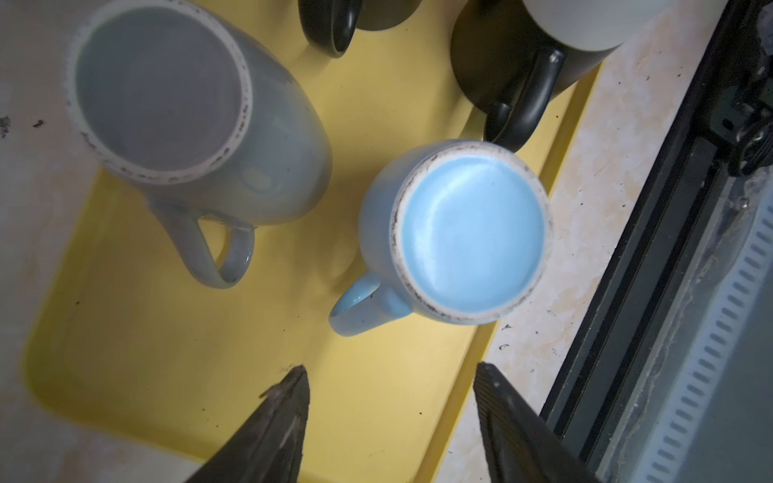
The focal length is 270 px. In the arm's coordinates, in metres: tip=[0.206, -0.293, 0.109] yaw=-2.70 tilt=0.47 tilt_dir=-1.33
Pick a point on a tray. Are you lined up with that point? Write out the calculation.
Tray: at (157, 356)
Going straight down, the gripper lands at: (376, 305)
Error right in the picture: about -0.144 m
Error up in the picture: about -0.027 m
Picture right, in the arm's axes = (cos(yaw), sin(yaw)) = (cos(-2.70), sin(-2.70)) = (-0.904, -0.427)
Picture up, in the arm's axes = (-sin(yaw), cos(yaw)) = (0.427, -0.904)
Move = error right * picture right + error up * picture up = -0.144 * (-0.904, -0.427) + (-0.027) * (0.427, -0.904) = (0.119, 0.086) m
Goal = tip + move = (0.206, -0.293) + (0.119, 0.086) = (0.325, -0.207) m
Length of the move = sqrt(0.119^2 + 0.086^2) = 0.147 m
Lined up (within 0.02 m)? 0.147 >= 0.02, so no
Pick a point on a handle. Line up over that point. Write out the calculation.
Handle: at (178, 218)
Going straight down, the gripper lands at: (376, 305)
Error right in the picture: about -0.075 m
Error up in the picture: about 0.055 m
Picture right, in the arm's axes = (cos(yaw), sin(yaw)) = (cos(-2.70), sin(-2.70)) = (-0.904, -0.427)
Picture up, in the arm's axes = (-sin(yaw), cos(yaw)) = (0.427, -0.904)
Move = error right * picture right + error up * picture up = -0.075 * (-0.904, -0.427) + 0.055 * (0.427, -0.904) = (0.091, -0.018) m
Goal = tip + move = (0.206, -0.293) + (0.091, -0.018) = (0.297, -0.311) m
Length of the move = sqrt(0.091^2 + (-0.018)^2) = 0.093 m
Lined up already (within 0.02 m)? 0.093 >= 0.02, so no
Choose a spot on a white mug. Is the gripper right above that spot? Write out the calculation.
White mug: at (191, 114)
Going straight down, the gripper lands at: (376, 305)
Error right in the picture: about -0.062 m
Error up in the picture: about 0.085 m
Picture right, in the arm's axes = (cos(yaw), sin(yaw)) = (cos(-2.70), sin(-2.70)) = (-0.904, -0.427)
Picture up, in the arm's axes = (-sin(yaw), cos(yaw)) = (0.427, -0.904)
Move = error right * picture right + error up * picture up = -0.062 * (-0.904, -0.427) + 0.085 * (0.427, -0.904) = (0.092, -0.050) m
Goal = tip + move = (0.206, -0.293) + (0.092, -0.050) = (0.298, -0.343) m
Length of the move = sqrt(0.092^2 + (-0.050)^2) = 0.105 m
Lined up (within 0.02 m)? 0.105 >= 0.02, so no
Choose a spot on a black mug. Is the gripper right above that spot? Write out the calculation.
Black mug: at (331, 19)
Going straight down, the gripper lands at: (376, 305)
Error right in the picture: about -0.022 m
Error up in the picture: about 0.140 m
Picture right, in the arm's axes = (cos(yaw), sin(yaw)) = (cos(-2.70), sin(-2.70)) = (-0.904, -0.427)
Picture up, in the arm's axes = (-sin(yaw), cos(yaw)) = (0.427, -0.904)
Move = error right * picture right + error up * picture up = -0.022 * (-0.904, -0.427) + 0.140 * (0.427, -0.904) = (0.080, -0.117) m
Goal = tip + move = (0.206, -0.293) + (0.080, -0.117) = (0.286, -0.410) m
Length of the move = sqrt(0.080^2 + (-0.117)^2) = 0.142 m
Lined up (within 0.02 m)? 0.142 >= 0.02, so no
